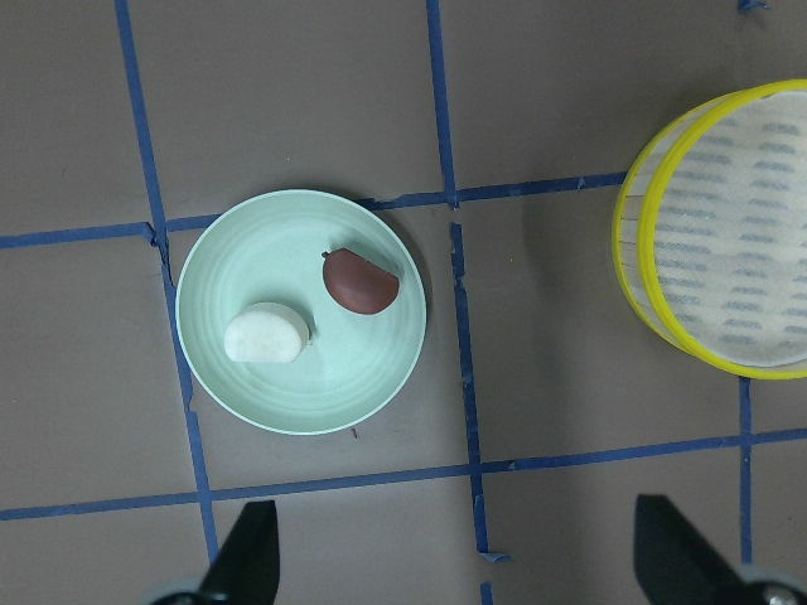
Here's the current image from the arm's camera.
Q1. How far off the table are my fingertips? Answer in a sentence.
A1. The drop is 34.2 cm.

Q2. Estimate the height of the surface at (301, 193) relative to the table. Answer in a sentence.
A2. Its height is 2.6 cm.

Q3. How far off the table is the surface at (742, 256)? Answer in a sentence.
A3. Its height is 3.5 cm.

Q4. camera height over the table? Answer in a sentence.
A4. The camera is at 49.0 cm.

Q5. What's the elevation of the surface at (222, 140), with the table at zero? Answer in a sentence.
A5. Its height is 0.0 cm.

